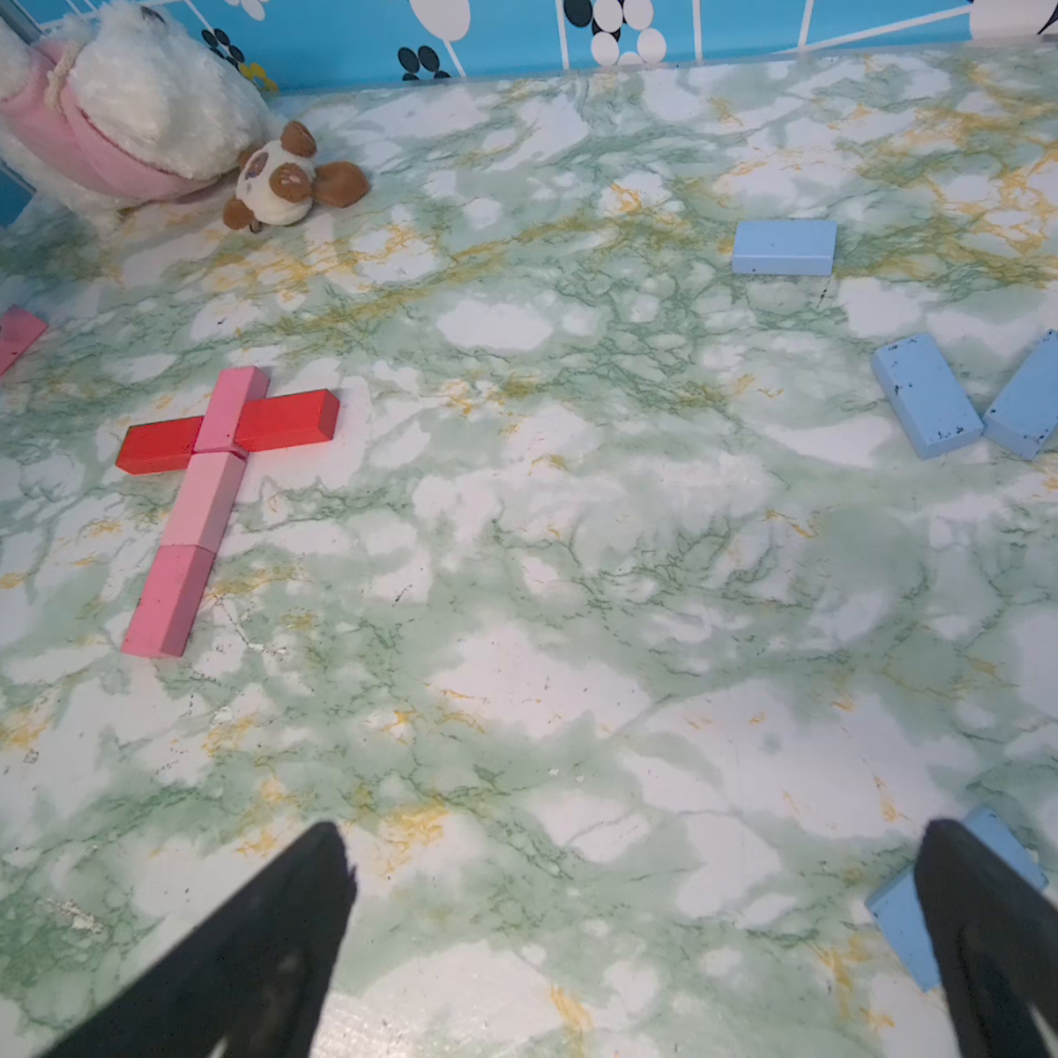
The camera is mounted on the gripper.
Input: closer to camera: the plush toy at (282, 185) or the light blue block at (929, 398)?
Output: the light blue block
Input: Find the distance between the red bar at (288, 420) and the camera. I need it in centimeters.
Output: ~37.8 cm
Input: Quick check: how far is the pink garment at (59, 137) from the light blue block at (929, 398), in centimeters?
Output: ~62.0 cm
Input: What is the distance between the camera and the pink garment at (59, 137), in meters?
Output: ~0.434 m
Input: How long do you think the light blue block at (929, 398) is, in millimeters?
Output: ~63 mm
